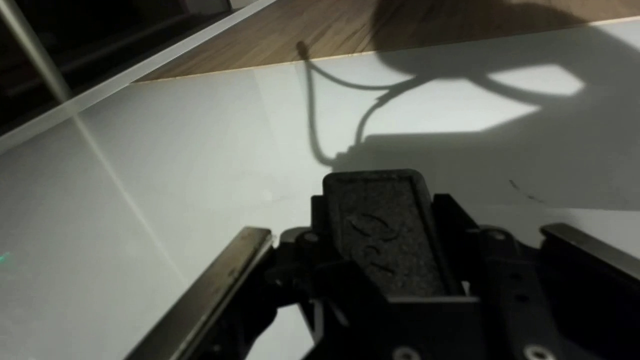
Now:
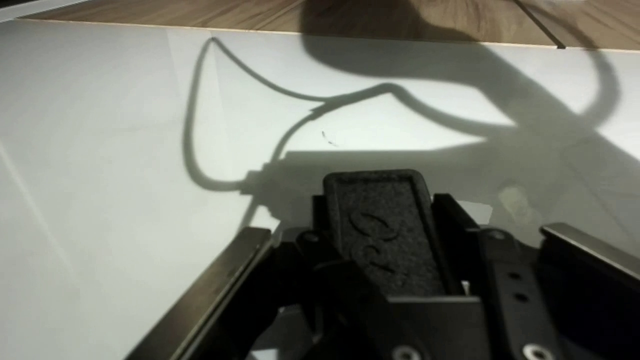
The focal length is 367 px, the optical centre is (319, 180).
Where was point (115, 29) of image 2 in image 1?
[218, 78]
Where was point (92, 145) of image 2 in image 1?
[235, 224]
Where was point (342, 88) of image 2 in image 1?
[496, 110]
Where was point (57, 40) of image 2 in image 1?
[170, 100]
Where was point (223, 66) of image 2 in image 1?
[340, 103]
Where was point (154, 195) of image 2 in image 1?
hidden
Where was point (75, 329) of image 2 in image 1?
out of view
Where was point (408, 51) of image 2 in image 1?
[559, 44]
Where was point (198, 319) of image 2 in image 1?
on the gripper
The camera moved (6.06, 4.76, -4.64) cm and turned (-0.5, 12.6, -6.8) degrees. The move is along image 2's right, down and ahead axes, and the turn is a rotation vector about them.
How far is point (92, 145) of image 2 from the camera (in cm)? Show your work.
Match in image 1: (235, 224)
Lens distortion: small
Without the rotation = (235, 224) rotated by (0.5, -12.6, 6.8) degrees = (139, 208)
Shift in y = 208 − 145 = 63 px
Pixels from centre = 208 − 180 = 28 px
Depth = (focal length × move down − pixels from centre × move ahead) / shift = (367 × 4.76 − 28 × (-4.64)) / 63 = (1746.92 − (-129.92)) / 63 = 1876.84 / 63 = 29.8 cm
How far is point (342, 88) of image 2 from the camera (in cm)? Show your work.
Match in image 1: (496, 110)
Lens distortion: small
Without the rotation = (496, 110) rotated by (0.5, -12.6, 6.8) degrees = (412, 127)
Shift in x = 412 − 342 = 70 px
Pixels from centre = 412 − 319 = 93 px
Depth = (focal length × move right − pixels from centre × move ahead) / shift = (367 × 6.06 − 93 × (-4.64)) / 70 = (2224.02 − (-431.52)) / 70 = 2655.54 / 70 = 37.9 cm
